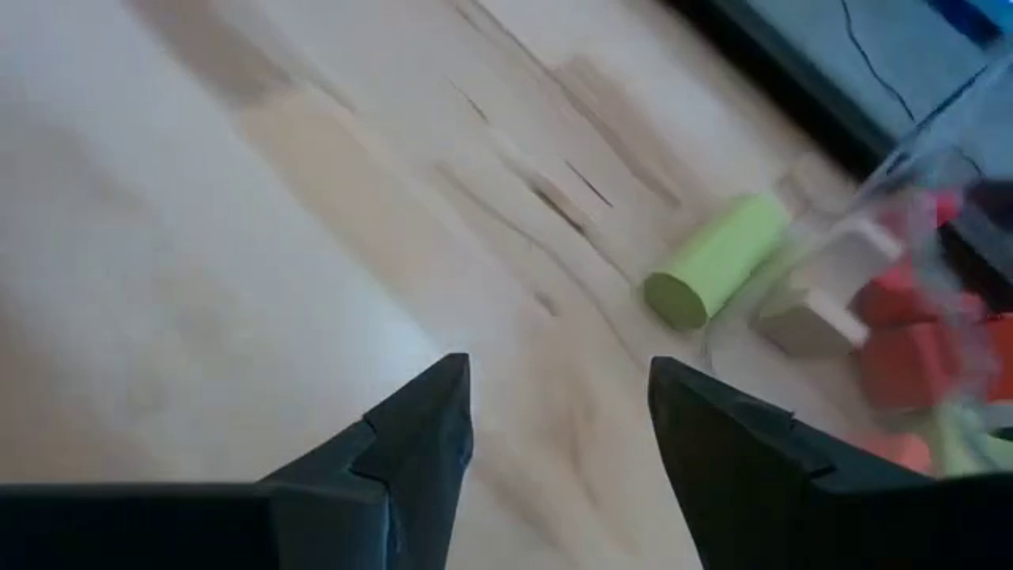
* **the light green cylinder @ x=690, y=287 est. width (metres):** 0.027
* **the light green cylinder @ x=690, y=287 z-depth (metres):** 0.197
